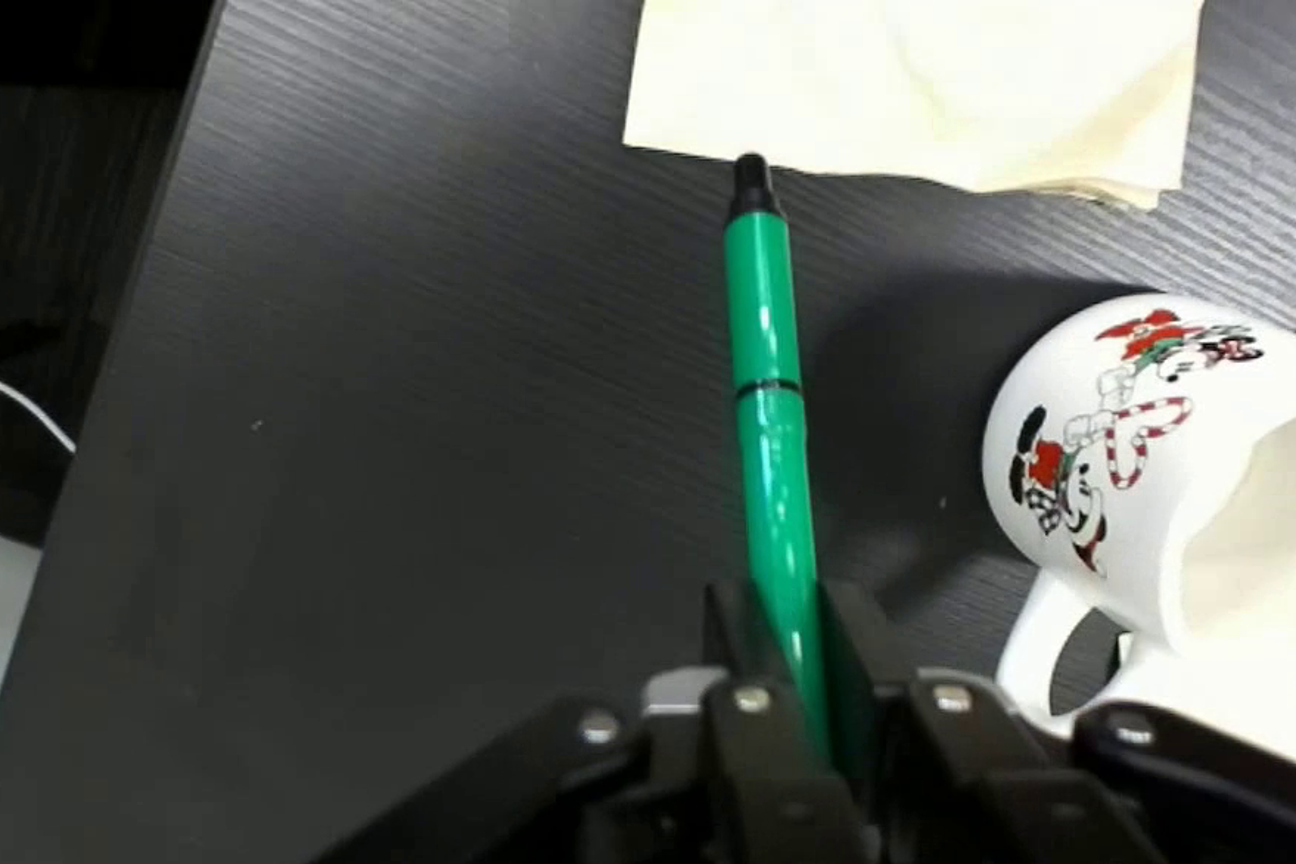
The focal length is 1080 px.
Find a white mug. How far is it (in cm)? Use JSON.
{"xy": [1237, 425], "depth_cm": 26.1}
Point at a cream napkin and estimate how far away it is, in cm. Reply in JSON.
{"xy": [975, 93], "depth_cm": 32.5}
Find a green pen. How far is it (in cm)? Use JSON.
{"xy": [773, 432], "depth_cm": 17.7}
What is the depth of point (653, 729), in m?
0.13
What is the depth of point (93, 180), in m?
1.14
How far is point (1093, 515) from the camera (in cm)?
29.6
